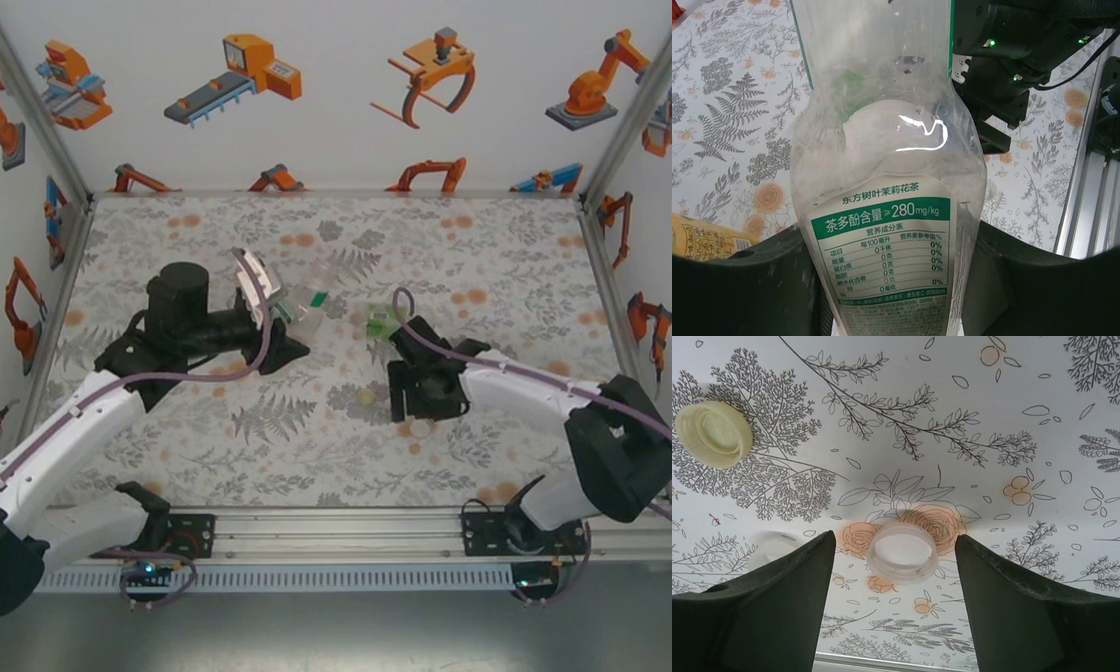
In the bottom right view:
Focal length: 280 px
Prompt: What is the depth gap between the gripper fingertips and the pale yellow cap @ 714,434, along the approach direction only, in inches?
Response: 1.3 inches

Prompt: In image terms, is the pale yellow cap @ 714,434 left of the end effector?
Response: yes

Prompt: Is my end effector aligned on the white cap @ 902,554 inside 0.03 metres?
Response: yes

